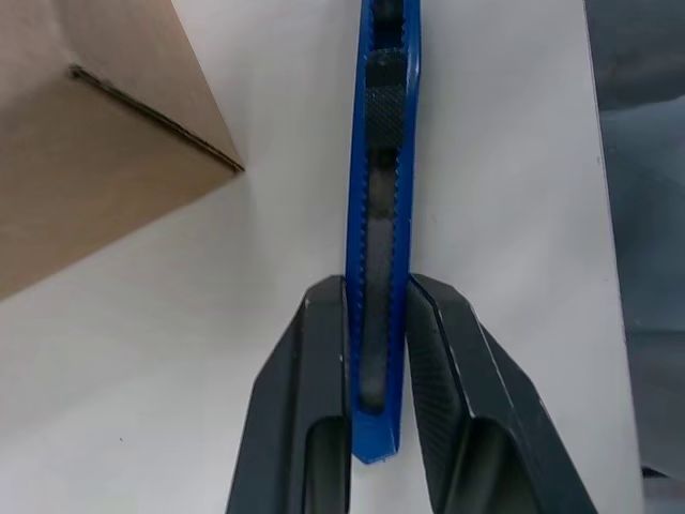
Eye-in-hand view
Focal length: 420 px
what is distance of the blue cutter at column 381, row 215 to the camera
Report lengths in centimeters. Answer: 9.6
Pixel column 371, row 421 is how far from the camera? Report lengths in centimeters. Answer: 9.6
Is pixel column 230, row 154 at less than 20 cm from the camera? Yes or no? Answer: yes
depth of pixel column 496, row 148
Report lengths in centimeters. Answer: 10.4
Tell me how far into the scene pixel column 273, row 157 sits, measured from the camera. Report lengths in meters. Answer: 0.111
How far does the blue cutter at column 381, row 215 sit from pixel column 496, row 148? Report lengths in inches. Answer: 1.4
